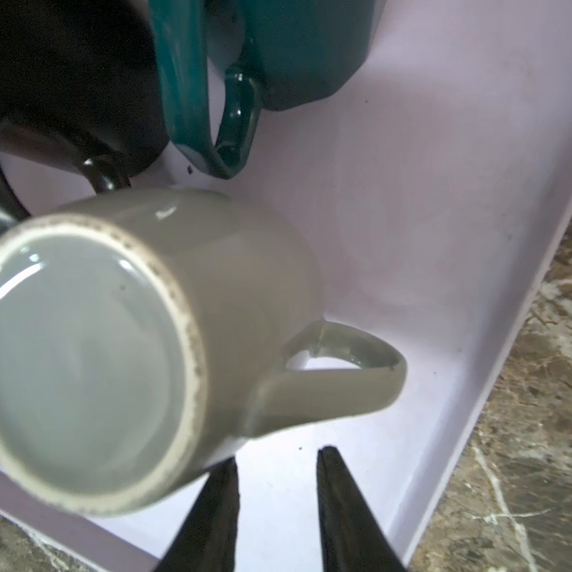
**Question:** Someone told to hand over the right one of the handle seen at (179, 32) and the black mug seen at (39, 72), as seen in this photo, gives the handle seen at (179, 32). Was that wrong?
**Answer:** no

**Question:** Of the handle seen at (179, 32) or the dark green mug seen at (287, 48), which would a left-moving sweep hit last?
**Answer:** the handle

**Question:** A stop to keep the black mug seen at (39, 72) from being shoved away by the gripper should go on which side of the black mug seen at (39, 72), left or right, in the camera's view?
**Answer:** left

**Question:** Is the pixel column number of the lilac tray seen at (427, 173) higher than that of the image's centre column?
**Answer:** yes

